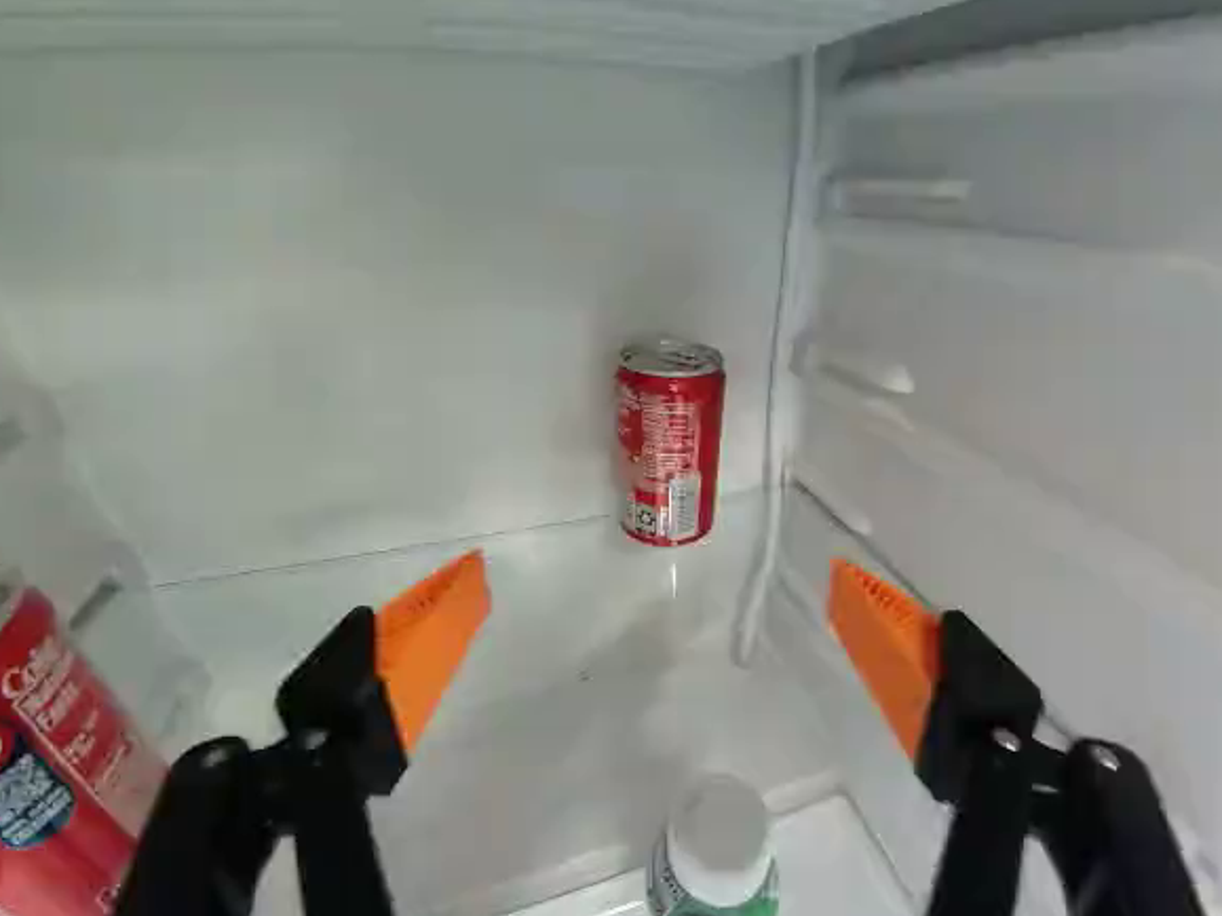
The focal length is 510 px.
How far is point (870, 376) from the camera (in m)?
0.269
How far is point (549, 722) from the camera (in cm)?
36.2
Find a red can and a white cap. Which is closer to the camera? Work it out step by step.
Red can: at (670, 380), depth ≈ 24.0 cm
White cap: at (720, 857), depth ≈ 18.5 cm
Comparison: 18.5 < 24.0
Closer to the camera: white cap
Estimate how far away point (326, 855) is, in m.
0.087
